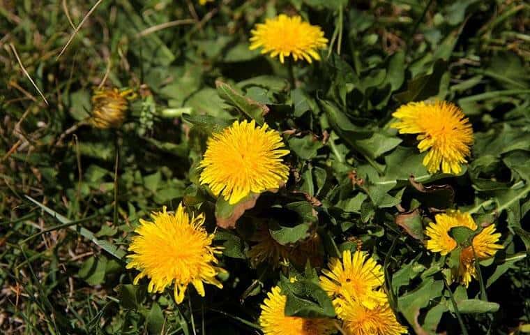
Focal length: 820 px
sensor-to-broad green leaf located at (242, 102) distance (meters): 0.384
